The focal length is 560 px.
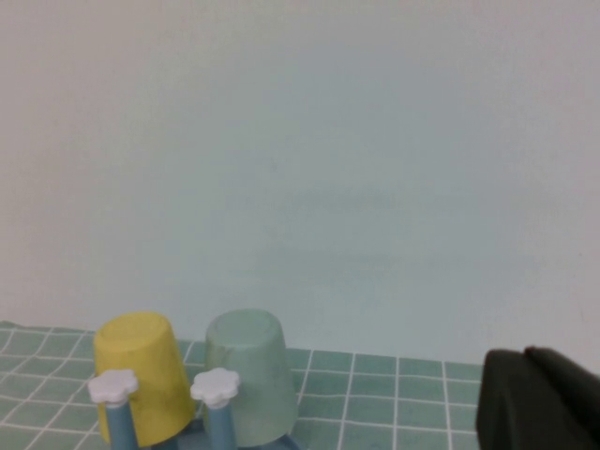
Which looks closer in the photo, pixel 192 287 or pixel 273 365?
pixel 273 365

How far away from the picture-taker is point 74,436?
0.520 metres

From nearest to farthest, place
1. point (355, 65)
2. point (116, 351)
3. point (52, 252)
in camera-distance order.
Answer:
point (116, 351) < point (355, 65) < point (52, 252)

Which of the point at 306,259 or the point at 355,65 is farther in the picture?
the point at 306,259

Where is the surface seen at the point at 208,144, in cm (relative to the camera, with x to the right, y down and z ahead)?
(-7.9, -8.3, 53.6)

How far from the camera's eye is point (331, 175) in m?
0.513

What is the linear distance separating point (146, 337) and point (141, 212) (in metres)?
0.223

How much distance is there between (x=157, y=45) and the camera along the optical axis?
0.511m

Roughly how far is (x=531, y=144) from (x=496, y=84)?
0.188 feet

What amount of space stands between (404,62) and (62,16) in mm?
317

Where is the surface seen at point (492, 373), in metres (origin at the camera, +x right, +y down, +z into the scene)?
(0.038, 0.027, 0.107)

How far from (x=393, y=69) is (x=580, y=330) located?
0.291m

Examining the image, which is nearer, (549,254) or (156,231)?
(549,254)

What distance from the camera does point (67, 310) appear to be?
2.204ft

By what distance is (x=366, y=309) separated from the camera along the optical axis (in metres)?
0.557

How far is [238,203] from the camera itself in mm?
551

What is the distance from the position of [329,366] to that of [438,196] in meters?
0.195

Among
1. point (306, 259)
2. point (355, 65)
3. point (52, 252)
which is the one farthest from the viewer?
point (52, 252)

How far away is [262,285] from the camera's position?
1.896ft

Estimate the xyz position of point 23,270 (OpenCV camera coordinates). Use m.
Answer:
(-0.312, 0.044, 0.665)

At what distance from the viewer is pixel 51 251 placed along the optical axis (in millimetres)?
642

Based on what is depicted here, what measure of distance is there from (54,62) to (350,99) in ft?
0.949

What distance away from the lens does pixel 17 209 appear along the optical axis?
631mm
